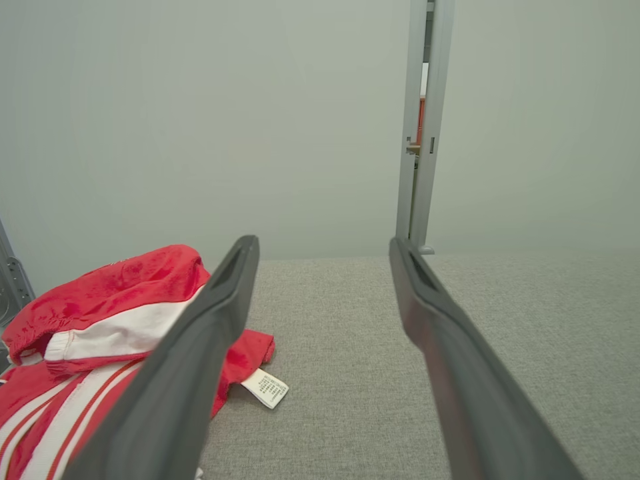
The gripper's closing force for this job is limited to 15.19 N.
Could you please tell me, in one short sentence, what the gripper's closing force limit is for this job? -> The gripper's closing force is limited to 15.19 N.
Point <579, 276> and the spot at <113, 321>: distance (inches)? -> My estimate is 20.6 inches.
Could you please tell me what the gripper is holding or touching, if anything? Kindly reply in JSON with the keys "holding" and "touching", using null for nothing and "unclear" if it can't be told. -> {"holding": null, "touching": "unclear"}
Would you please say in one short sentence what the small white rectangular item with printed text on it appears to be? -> It appears to be a fabric care label or tag.
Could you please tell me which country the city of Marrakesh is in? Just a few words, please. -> Morocco
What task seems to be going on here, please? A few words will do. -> Possibly handling or folding laundry
